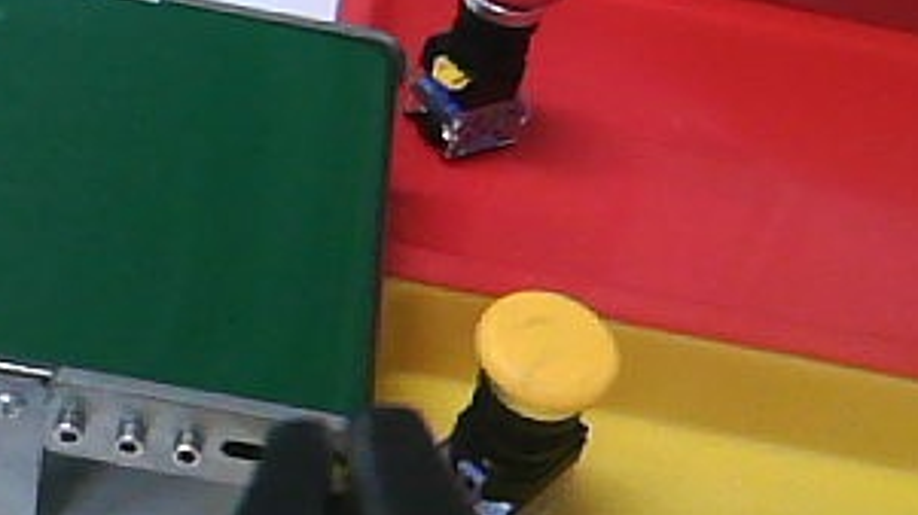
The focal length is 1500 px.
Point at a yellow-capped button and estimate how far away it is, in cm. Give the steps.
Location: (550, 358)
Edge pixels: (517, 294), (577, 413)
Size in the image = √((577 − 517)² + (413 − 294)²) = 133 px
Real size ≈ 3.6 cm
Depth = focal length × real size ÷ size in the image = 1500 × 3.6 ÷ 133 = 40.6 cm
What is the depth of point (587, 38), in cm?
61.2
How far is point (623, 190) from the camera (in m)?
0.55
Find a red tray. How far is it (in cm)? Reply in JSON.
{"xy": [828, 144], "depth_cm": 58.7}
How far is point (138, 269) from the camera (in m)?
0.38
